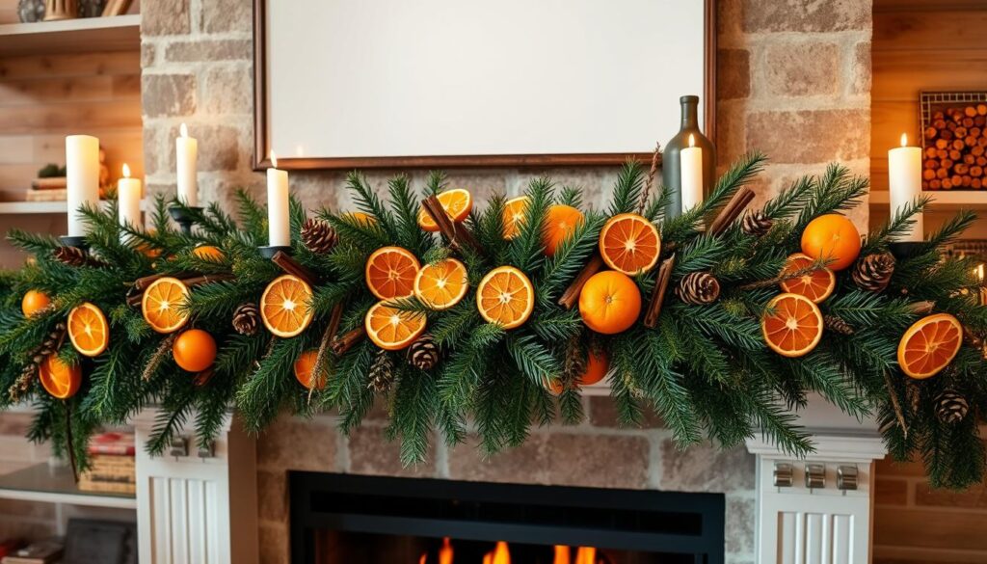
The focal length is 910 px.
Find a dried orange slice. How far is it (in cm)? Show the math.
Pixel: (791, 325)
Opposite edges: (785, 293), (798, 356)
Span in the image = √((798 - 785)² + (356 - 293)²) = 64 px
Physical span ≈ 7.5 cm
Distance from the camera = focal length · physical span / span in the image = 910 · 7.5 / 64 = 106.6 cm
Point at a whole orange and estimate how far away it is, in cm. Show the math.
Pixel: (609, 303)
Opposite edges: (597, 331), (622, 273)
Span in the image = √((622 - 597)² + (331 - 273)²) = 63 px
Physical span ≈ 7.3 cm
Distance from the camera = focal length · physical span / span in the image = 910 · 7.3 / 63 = 105.4 cm
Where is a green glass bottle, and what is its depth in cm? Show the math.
Pixel: (675, 162)
Opposite edges: (676, 216), (695, 95)
Span in the image = √((695 - 676)² + (216 - 95)²) = 122 px
Physical span ≈ 19.3 cm
Distance from the camera = focal length · physical span / span in the image = 910 · 19.3 / 122 = 144.0 cm
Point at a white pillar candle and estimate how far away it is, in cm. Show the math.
Pixel: (905, 184)
Opposite edges: (901, 134), (911, 241)
Span in the image = √((911 - 901)² + (241 - 134)²) = 107 px
Physical span ≈ 14.1 cm
Distance from the camera = focal length · physical span / span in the image = 910 · 14.1 / 107 = 119.9 cm
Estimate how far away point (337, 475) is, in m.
1.870
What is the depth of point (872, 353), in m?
1.080
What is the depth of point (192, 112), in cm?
183.7
